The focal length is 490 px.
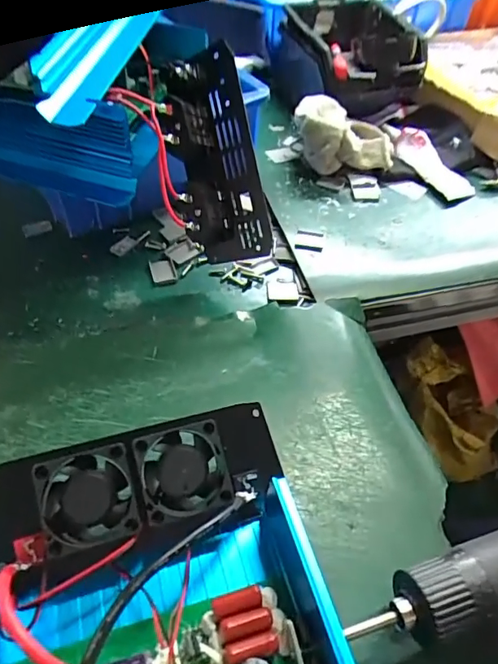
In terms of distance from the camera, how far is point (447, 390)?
1.025m

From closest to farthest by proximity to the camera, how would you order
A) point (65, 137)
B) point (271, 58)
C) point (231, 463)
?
point (231, 463)
point (65, 137)
point (271, 58)

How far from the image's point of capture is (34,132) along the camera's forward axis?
0.293 m

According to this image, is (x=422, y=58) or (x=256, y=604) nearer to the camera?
(x=256, y=604)

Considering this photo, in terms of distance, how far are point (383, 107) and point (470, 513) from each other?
938mm

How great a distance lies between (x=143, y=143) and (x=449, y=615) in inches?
12.15

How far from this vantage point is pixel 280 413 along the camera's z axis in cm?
30.2

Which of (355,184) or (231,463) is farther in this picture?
(355,184)

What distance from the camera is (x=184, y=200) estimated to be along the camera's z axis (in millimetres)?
315

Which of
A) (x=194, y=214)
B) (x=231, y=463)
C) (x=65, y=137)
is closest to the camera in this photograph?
(x=231, y=463)

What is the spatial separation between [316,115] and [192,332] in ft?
0.726

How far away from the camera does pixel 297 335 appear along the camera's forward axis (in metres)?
0.336

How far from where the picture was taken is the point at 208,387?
31.1 centimetres

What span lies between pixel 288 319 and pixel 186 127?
143mm

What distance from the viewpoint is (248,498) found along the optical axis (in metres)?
0.237

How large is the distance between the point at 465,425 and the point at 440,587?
868 mm

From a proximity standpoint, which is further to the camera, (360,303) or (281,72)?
(281,72)

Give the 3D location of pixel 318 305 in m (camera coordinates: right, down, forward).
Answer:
(0.050, -0.019, 0.351)

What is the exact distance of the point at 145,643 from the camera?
202 millimetres

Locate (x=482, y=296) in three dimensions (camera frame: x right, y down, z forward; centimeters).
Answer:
(19.0, -2.9, 39.8)

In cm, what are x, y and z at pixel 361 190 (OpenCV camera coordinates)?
(10.1, -12.7, 43.9)

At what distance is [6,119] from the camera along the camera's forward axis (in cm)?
29.3

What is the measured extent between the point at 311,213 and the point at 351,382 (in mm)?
166
